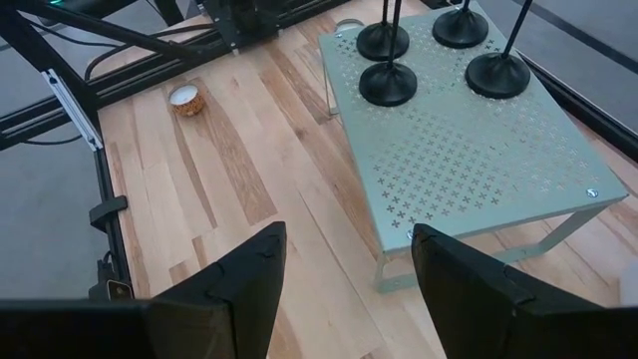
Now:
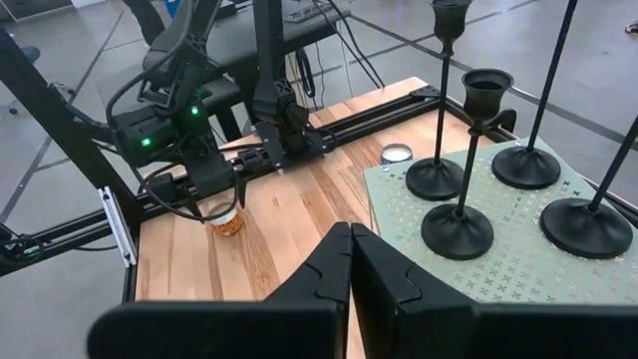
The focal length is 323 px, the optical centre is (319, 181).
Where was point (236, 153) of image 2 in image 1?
[186, 35]
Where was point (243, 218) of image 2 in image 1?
[204, 98]
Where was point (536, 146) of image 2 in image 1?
[471, 8]
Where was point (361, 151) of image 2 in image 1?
[315, 29]
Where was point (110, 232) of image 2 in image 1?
[68, 119]
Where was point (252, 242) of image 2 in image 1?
[216, 120]
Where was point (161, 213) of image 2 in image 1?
[118, 100]
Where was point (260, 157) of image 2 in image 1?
[213, 37]
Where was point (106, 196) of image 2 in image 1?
[53, 80]
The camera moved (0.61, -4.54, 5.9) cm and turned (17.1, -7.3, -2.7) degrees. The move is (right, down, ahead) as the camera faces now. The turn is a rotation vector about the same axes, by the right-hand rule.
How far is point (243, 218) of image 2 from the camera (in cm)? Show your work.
Same point in image 1: (204, 98)
Lens distortion: small
Without the rotation = (204, 98) rotated by (-17.1, 7.3, 2.7) degrees = (253, 193)
Disparity in y = 193 - 218 = -25 px
Pixels from centre = 193 - 181 = 12 px
Depth = (focal length × move down - pixels from centre × move ahead) / disparity = (323 × (-4.54) - 12 × 5.9) / (-25) = (-1466.42 - 70.8) / (-25) = -1537.22 / (-25) = 61.5 cm
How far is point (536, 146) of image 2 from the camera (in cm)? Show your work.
Same point in image 1: (471, 8)
Lens distortion: small
Without the rotation = (471, 8) rotated by (-17.1, 7.3, 2.7) degrees = (511, 118)
Disparity in y = 118 - 146 = -28 px
Pixels from centre = 118 - 181 = -63 px
Depth = (focal length × move down - pixels from centre × move ahead) / disparity = (323 × (-4.54) - (-63) × 5.9) / (-28) = (-1466.42 - (-371.7)) / (-28) = -1094.72 / (-28) = 39.1 cm
